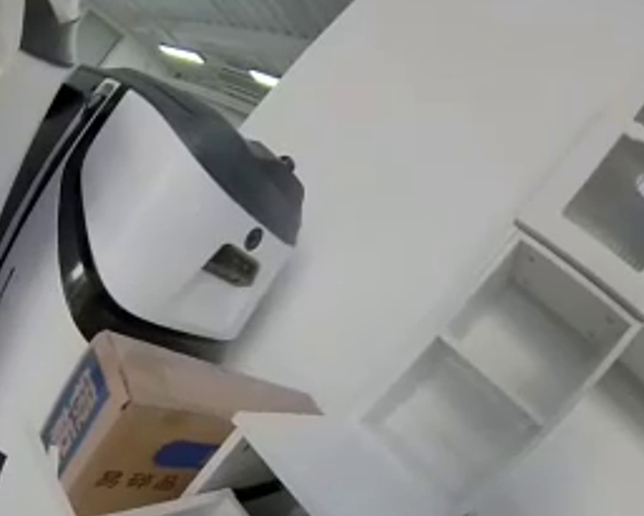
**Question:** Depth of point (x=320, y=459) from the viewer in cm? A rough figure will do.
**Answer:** approximately 46 centimeters

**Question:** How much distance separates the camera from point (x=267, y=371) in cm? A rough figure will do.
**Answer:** approximately 113 centimeters

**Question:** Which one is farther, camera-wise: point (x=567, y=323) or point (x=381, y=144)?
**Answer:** point (x=381, y=144)

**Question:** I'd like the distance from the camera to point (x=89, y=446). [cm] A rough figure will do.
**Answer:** approximately 42 centimeters

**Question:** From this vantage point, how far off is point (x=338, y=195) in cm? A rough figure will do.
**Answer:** approximately 127 centimeters

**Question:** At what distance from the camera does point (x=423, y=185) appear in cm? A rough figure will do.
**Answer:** approximately 116 centimeters

